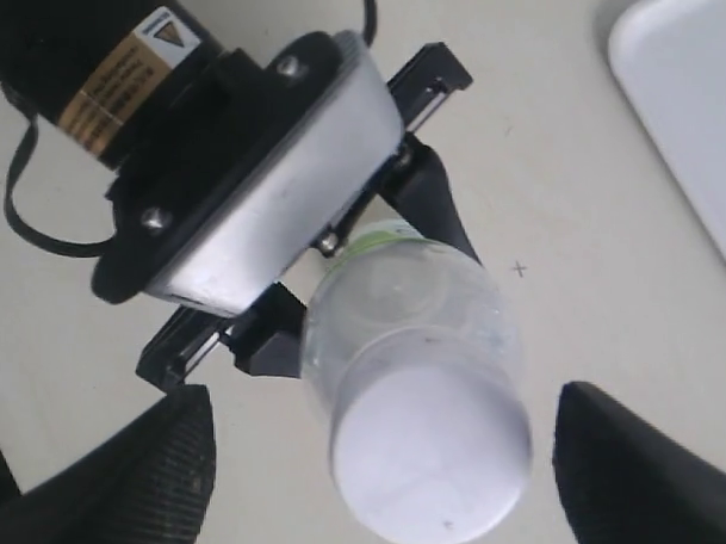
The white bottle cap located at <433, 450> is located 0.010 meters from the end effector's fingertips.
